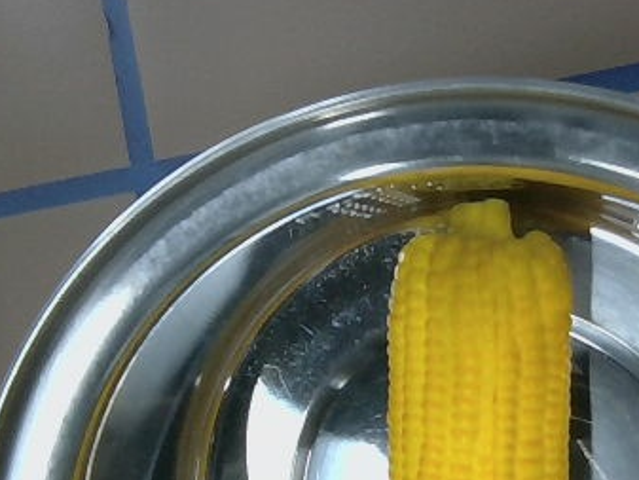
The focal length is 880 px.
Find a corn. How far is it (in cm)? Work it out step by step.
Location: (480, 308)
Edge pixels: (391, 466), (567, 466)
Span in the image = 567 - 391 = 176 px
Physical span ≈ 4.6 cm
Depth = focal length · physical span / span in the image = 880 · 4.6 / 176 = 23.0 cm
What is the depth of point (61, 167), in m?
0.343
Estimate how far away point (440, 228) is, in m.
0.248
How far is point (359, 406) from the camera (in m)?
0.287
